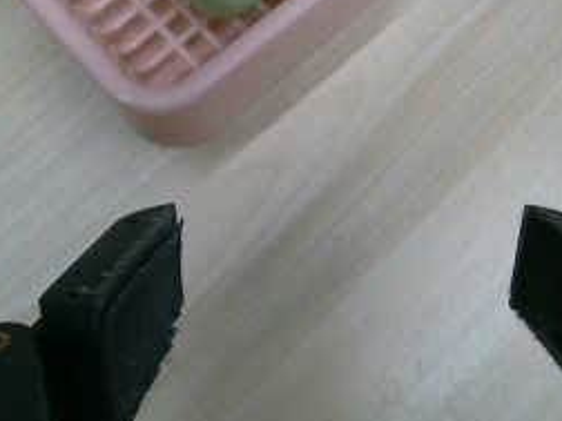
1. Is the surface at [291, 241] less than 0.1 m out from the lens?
Nope
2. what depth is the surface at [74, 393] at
0.069 m
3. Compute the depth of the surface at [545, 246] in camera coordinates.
0.086 m
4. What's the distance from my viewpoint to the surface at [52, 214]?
0.165 m
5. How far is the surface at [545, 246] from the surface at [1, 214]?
0.162 m
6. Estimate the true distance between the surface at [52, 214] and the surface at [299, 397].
0.103 m
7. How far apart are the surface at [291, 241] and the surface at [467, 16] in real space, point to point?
0.106 m
